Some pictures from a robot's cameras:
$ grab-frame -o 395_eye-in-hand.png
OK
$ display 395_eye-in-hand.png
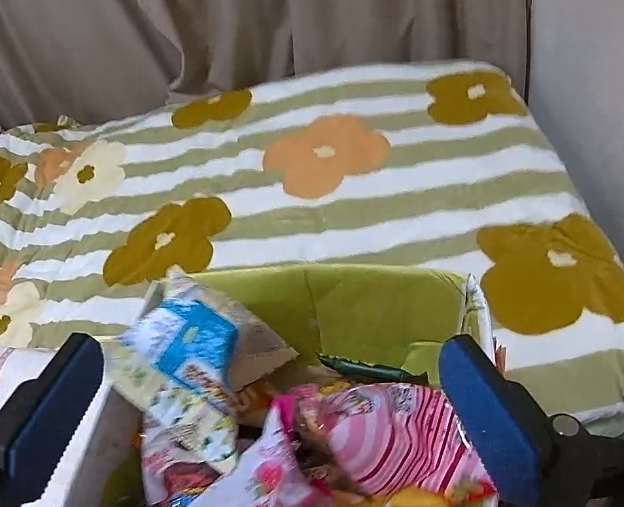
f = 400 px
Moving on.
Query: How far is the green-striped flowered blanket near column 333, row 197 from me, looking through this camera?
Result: 80.5 cm.
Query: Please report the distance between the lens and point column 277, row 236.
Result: 77.3 cm.
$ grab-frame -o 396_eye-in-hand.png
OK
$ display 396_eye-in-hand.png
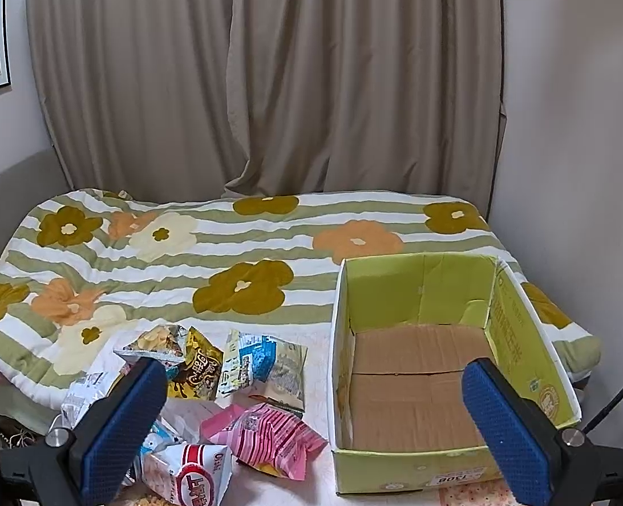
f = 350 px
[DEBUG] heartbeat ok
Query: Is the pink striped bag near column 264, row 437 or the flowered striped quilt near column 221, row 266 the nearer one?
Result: The pink striped bag.
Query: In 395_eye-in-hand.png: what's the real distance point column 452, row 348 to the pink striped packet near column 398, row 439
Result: 8.2 cm.
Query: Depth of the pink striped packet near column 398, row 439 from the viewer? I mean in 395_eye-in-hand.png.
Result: 17.2 cm.
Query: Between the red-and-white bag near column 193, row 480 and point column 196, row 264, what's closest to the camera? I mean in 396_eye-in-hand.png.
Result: The red-and-white bag near column 193, row 480.
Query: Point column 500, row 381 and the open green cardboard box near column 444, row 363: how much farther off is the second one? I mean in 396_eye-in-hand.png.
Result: 37.9 cm.
